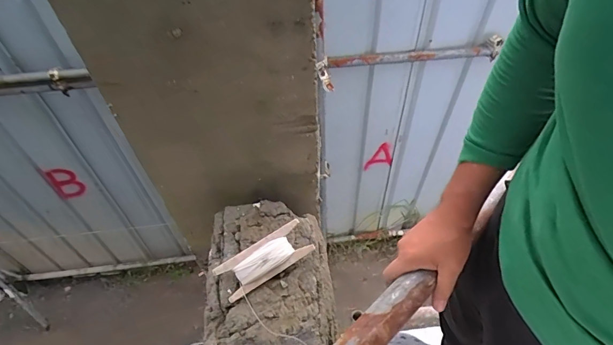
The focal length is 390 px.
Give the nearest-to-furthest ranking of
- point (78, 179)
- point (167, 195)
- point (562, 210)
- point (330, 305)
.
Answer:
point (562, 210), point (330, 305), point (167, 195), point (78, 179)

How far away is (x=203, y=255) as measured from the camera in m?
0.947

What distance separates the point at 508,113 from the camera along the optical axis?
0.461 metres

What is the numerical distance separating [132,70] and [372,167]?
2054 mm

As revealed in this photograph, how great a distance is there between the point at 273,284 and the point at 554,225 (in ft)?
1.261

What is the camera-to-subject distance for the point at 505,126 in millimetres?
469

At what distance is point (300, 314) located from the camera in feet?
1.830

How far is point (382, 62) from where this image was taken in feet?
5.755

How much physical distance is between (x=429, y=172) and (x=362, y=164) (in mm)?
504

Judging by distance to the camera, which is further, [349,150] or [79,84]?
[349,150]

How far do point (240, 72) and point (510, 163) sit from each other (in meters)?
0.371

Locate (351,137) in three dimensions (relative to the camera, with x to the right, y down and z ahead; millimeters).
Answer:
(258, -197, 2210)

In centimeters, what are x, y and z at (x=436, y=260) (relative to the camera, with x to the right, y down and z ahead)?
(17.9, 12.0, 53.3)

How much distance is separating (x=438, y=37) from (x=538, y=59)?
142.0 cm

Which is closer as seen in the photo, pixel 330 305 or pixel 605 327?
pixel 605 327

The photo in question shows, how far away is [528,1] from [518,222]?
226 mm

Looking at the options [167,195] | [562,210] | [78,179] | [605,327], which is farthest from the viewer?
[78,179]

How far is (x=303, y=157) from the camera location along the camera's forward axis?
0.681 m

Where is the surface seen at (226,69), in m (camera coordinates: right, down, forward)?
(-0.110, -0.142, 0.533)

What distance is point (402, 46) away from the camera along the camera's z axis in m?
1.725

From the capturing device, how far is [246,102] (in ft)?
1.947

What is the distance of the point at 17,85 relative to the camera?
1833 millimetres

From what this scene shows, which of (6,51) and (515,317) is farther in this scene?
(6,51)
